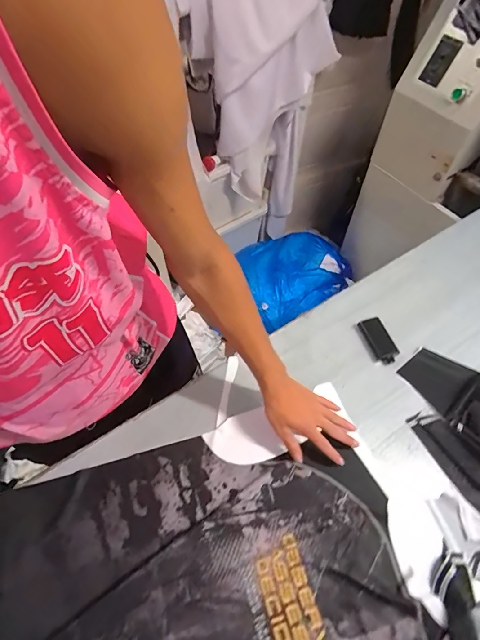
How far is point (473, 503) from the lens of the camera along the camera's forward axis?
558 mm

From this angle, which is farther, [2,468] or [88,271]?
[2,468]

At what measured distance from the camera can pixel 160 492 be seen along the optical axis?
559mm

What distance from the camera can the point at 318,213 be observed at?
185.5 cm

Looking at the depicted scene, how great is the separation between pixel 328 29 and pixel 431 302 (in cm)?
94.9

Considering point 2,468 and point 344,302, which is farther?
point 2,468

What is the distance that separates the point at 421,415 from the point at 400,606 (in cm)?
28.1

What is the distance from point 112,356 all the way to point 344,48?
1.476 meters

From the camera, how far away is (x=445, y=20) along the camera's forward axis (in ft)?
3.178

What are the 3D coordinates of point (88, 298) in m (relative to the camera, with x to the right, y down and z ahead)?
(-0.126, -0.018, 0.300)

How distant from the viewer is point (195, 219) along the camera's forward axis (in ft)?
1.087

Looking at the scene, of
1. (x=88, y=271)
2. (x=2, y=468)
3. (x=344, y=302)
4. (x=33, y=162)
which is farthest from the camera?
(x=2, y=468)

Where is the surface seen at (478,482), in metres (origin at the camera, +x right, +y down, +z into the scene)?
(0.375, 0.256, 0.566)

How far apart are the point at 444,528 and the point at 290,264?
100.4 cm

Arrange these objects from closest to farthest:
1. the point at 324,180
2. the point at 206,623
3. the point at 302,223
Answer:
the point at 206,623
the point at 324,180
the point at 302,223

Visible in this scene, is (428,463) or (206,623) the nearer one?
(206,623)

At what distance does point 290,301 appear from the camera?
135.3 cm

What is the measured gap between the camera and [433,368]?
0.676 m

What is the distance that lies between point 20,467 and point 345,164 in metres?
1.762

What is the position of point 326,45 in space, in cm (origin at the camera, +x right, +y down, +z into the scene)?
(27.1, -86.0, 112.7)

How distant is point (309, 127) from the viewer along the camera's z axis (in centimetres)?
162.9

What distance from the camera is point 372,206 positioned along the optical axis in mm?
1358

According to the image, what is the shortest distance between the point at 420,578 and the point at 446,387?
0.307m
